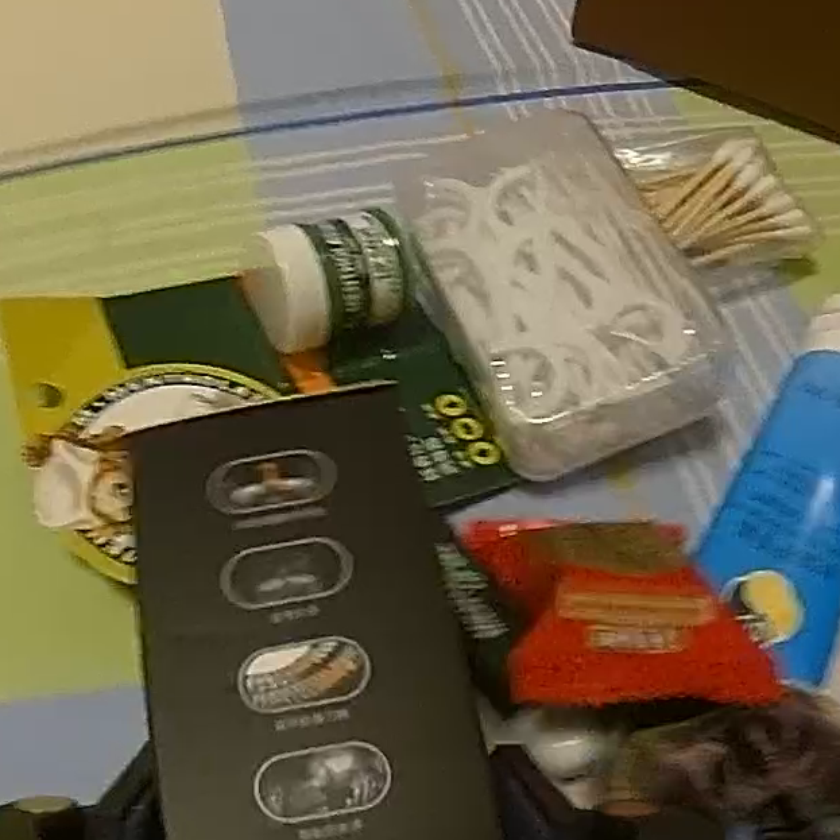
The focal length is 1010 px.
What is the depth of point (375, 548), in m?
0.139
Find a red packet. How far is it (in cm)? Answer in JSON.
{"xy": [618, 622], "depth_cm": 18.0}
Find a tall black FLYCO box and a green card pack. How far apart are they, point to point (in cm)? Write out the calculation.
Tall black FLYCO box: pixel (304, 658), depth ≈ 13.2 cm
Green card pack: pixel (89, 375), depth ≈ 23.9 cm
Gap across the image ≈ 7.8 cm
Depth gap = 23.9 − 13.2 = 10.7 cm
Total distance = √(gap across the image² + depth gap²) = √(7.8² + 10.7²) = 13.2 cm
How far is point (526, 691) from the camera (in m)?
0.173
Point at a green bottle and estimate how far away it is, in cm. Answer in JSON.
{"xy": [340, 281], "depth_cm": 23.4}
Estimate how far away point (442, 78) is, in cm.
30.8
